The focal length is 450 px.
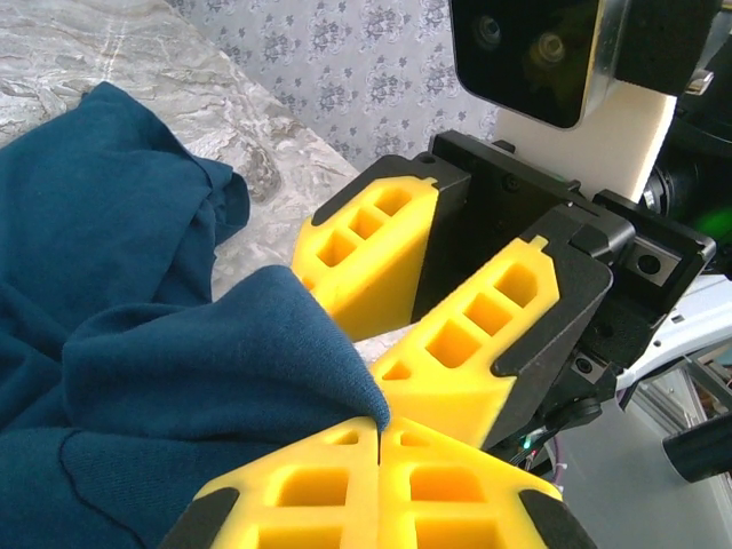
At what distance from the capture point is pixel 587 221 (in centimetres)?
11.9

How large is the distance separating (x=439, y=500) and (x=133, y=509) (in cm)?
8.8

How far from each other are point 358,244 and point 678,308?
357mm

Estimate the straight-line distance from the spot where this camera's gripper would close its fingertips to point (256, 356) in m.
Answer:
0.033

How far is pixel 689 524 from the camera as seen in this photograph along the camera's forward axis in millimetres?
608

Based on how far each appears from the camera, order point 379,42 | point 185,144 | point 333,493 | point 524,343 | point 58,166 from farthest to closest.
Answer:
point 379,42, point 185,144, point 58,166, point 524,343, point 333,493

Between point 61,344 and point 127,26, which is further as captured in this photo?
point 127,26

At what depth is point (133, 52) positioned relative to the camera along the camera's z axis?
1.697ft

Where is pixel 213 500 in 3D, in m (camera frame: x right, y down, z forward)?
(-0.022, 0.031, 0.061)

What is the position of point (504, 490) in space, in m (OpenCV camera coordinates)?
(0.019, 0.030, 0.063)

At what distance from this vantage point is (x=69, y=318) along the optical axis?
27.6cm

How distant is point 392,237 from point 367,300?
2.0 cm

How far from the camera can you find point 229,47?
2.346ft

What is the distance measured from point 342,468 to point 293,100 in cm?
73.3

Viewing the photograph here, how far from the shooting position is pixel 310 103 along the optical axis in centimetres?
71.6

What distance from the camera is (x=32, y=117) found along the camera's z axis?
0.376 metres

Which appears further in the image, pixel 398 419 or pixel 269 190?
pixel 269 190

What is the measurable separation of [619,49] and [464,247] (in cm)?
7.6

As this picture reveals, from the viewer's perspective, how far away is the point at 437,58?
626mm

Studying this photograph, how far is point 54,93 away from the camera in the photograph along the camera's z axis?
15.99 inches

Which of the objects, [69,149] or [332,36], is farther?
[332,36]

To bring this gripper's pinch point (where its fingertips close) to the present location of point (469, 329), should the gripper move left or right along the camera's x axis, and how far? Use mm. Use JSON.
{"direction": "right", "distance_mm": 22}

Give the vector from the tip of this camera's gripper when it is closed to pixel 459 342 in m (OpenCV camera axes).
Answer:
(0.019, -0.019, 0.014)

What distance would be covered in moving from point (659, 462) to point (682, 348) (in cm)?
41.1

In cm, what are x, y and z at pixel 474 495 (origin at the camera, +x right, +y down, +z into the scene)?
(1.6, 3.4, 6.9)

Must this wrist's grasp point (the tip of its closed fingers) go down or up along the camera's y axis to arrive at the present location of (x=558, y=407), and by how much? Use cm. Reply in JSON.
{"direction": "down", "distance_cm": 8.1}

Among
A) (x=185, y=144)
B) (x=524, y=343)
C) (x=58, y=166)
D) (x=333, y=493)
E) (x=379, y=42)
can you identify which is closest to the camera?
(x=333, y=493)
